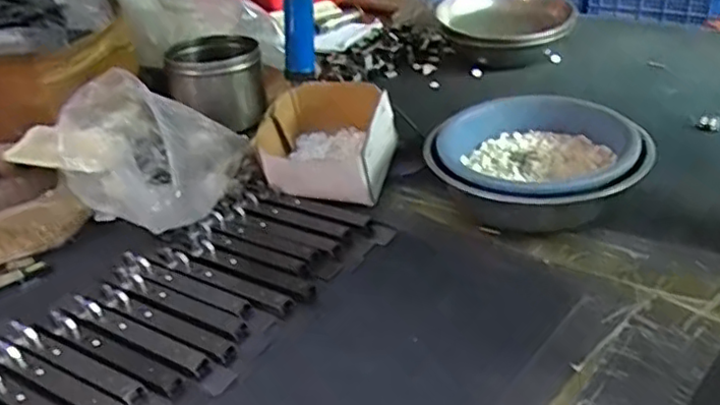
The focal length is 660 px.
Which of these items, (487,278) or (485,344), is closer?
(485,344)

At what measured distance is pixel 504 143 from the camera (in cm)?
76.5

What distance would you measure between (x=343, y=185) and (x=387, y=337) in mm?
234

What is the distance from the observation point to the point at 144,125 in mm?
793

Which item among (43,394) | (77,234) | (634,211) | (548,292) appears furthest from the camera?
(77,234)

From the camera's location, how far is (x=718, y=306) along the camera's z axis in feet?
1.822

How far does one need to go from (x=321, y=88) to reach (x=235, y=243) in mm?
248

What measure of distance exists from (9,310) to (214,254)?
0.674 ft

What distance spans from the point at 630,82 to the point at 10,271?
80.6 cm

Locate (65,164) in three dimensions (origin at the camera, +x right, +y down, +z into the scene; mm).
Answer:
(-315, -41, 709)

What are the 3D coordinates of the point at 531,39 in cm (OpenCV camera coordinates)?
(26.7, -25.4, 103.3)

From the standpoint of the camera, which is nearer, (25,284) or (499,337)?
(499,337)

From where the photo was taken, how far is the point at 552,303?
57.7cm

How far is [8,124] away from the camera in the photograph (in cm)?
87.5

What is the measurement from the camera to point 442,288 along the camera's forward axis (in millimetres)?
612

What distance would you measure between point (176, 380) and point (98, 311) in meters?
0.124

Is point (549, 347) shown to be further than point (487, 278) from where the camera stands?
No

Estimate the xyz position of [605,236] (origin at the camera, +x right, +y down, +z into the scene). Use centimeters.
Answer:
(23.9, 3.3, 64.5)

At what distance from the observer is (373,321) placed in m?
0.581

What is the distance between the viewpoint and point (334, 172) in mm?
760

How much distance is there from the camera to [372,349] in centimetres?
55.7

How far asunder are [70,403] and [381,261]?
0.300m

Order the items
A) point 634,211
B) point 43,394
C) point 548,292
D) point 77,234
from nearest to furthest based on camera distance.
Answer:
point 43,394 < point 548,292 < point 634,211 < point 77,234
